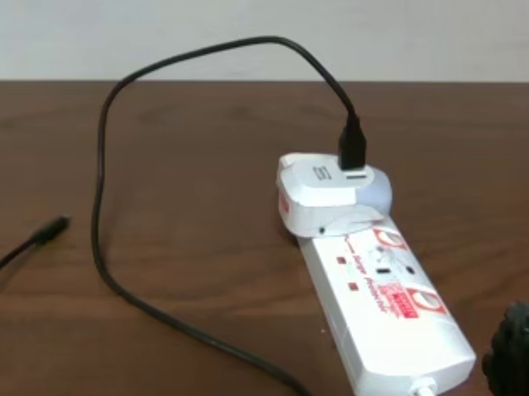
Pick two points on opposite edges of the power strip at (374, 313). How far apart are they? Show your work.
Real span ≈ 6.4 cm
Endpoints: (331, 330), (437, 291)
Span in pixels = √((437 - 331)² + (330 - 291)²) = 113 px
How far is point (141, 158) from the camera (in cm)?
47.0
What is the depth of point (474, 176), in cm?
45.1
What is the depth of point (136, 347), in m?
0.302
